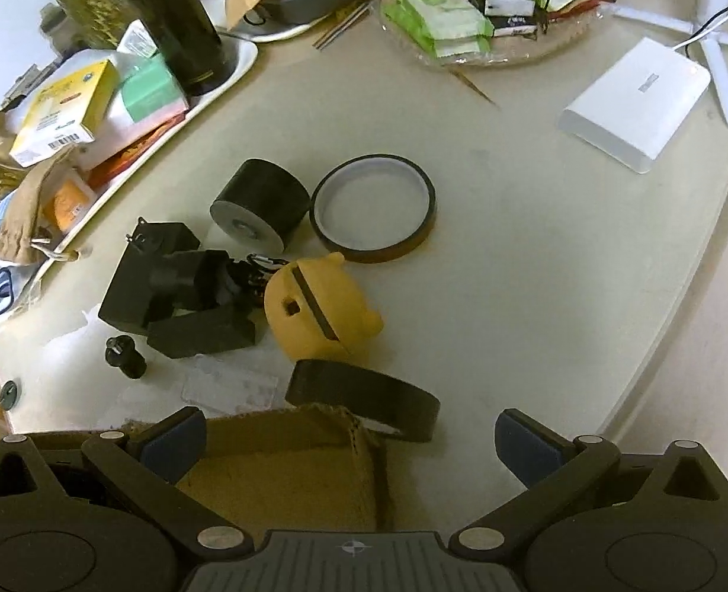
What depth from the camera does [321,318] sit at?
0.234m

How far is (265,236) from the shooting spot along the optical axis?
11.13 inches

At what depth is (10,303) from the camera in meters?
0.333

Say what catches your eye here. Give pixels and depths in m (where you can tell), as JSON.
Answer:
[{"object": "white box", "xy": [637, 104], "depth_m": 0.270}, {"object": "flat black roll", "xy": [365, 397], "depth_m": 0.177}, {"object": "small black knob", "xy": [125, 356], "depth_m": 0.273}, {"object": "yellow bear-shaped case", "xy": [317, 309], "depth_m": 0.237}, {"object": "thin tape ring", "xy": [374, 217]}]

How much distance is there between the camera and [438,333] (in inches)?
10.21

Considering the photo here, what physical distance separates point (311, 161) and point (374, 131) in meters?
0.057

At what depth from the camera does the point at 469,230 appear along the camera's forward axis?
0.285 meters

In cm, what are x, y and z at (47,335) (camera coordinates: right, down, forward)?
(-30.2, 3.6, 34.6)

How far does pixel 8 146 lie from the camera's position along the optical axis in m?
0.378

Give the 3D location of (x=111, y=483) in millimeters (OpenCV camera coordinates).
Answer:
(-45, 33, 65)

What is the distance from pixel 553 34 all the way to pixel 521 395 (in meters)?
0.332

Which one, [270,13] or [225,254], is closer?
[225,254]

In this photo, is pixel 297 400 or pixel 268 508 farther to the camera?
pixel 268 508

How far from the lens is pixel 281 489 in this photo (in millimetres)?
230

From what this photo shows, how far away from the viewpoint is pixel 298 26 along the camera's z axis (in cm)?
43.1

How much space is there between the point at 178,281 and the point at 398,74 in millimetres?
268

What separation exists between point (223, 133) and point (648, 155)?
1.216 feet

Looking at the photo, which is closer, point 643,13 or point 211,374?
point 211,374
